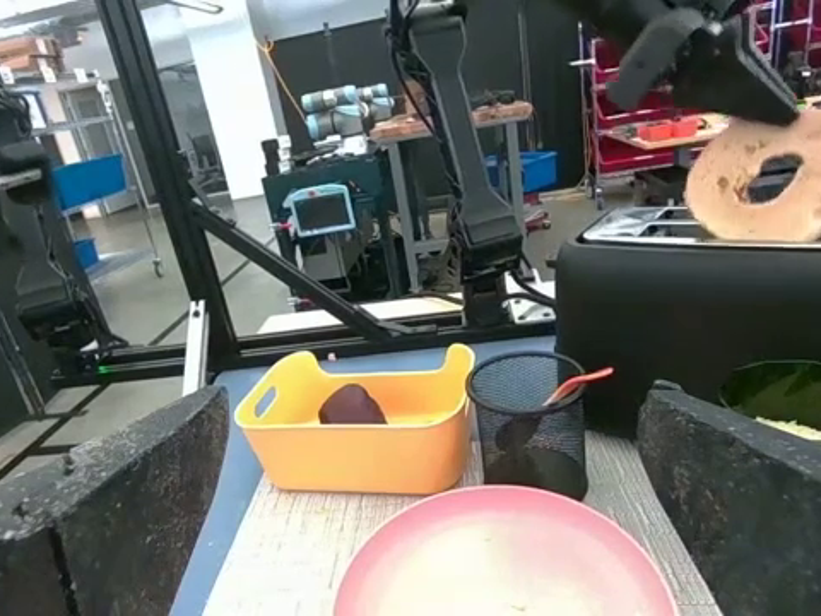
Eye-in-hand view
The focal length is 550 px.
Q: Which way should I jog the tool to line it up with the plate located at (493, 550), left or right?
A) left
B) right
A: B
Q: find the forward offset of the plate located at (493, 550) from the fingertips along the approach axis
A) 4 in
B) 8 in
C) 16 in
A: B
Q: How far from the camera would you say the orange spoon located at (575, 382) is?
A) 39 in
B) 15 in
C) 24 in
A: B
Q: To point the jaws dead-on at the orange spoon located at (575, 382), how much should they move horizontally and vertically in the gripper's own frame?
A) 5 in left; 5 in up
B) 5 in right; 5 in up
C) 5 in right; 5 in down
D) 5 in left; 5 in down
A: C
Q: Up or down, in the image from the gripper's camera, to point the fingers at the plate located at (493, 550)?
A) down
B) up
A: A
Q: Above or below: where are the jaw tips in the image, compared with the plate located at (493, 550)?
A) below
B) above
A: B
